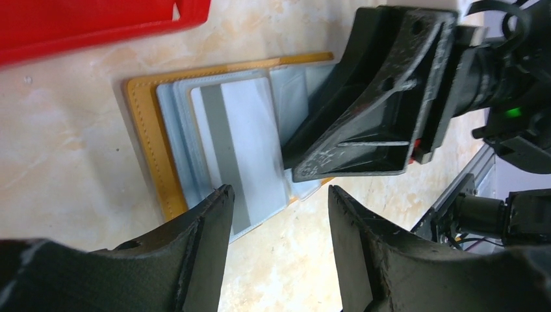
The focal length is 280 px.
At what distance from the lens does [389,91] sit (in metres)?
0.156

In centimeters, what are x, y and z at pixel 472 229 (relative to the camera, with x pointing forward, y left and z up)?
(44.3, -30.6, -11.7)

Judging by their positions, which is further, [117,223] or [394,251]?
[117,223]

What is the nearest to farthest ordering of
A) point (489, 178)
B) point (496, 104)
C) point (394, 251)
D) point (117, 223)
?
1. point (394, 251)
2. point (117, 223)
3. point (496, 104)
4. point (489, 178)

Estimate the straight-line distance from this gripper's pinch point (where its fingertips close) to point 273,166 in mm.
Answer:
36

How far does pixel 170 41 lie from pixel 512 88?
24.1 centimetres

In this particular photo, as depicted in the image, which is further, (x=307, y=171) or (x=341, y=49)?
(x=341, y=49)

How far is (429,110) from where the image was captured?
182mm

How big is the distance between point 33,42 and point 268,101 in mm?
112

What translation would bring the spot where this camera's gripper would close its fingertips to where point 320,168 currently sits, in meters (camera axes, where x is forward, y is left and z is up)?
(0.024, -0.025, 0.012)

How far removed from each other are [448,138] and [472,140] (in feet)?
0.482

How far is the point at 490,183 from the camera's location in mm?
667

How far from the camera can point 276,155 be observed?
184 millimetres

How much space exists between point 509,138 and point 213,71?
0.234 meters

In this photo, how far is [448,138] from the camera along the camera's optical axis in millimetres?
454

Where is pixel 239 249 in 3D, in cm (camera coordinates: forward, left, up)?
(18.3, 2.7, -6.1)

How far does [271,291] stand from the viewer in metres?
0.205

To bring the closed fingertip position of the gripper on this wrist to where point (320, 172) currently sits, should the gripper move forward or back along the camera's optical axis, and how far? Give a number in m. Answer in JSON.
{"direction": "forward", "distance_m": 0.027}

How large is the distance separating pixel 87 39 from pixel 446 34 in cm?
16.7

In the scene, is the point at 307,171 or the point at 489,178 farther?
the point at 489,178

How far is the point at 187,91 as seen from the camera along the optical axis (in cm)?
13.9

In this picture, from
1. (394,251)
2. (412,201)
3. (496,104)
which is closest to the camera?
(394,251)

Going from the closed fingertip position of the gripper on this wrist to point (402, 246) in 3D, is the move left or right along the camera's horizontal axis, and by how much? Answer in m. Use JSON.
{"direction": "right", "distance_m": 0.032}

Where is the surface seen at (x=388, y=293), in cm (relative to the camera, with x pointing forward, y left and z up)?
(6.8, -2.6, -3.4)

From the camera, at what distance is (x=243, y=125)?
0.163m

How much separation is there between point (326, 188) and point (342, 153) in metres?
0.073

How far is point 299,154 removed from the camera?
191 millimetres
